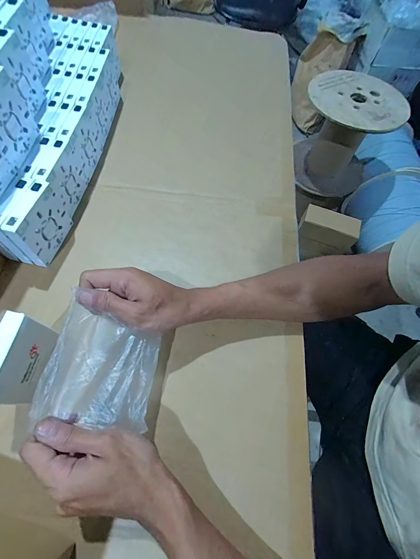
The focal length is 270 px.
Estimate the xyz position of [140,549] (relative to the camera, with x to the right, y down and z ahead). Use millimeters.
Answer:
(-69, 269, 273)

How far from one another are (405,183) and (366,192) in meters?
0.155

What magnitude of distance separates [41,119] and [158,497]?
521mm

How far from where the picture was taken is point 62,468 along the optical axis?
0.223 m

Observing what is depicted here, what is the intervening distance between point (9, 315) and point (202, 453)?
0.840ft

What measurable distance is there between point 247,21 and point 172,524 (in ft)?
7.519

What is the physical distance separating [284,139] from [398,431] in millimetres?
519

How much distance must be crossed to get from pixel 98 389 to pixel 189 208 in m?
0.313

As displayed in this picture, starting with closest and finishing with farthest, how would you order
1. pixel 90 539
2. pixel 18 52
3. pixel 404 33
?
pixel 90 539
pixel 18 52
pixel 404 33

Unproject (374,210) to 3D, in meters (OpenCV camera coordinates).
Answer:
(0.650, -0.278, 1.074)

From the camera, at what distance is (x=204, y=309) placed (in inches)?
12.33

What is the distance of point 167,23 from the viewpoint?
736 millimetres

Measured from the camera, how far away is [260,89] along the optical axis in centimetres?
73.8

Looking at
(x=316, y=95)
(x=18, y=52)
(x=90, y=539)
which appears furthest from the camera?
(x=316, y=95)

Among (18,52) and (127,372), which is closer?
(127,372)

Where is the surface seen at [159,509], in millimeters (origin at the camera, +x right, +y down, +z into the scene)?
(-42, 193, 229)

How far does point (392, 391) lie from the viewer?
377mm

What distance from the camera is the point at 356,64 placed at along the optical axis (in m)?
1.462

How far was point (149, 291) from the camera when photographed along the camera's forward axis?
0.285 meters

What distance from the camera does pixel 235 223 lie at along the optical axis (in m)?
0.456

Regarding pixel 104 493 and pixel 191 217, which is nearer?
pixel 104 493

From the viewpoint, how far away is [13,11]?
1.253ft

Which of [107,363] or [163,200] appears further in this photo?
[163,200]
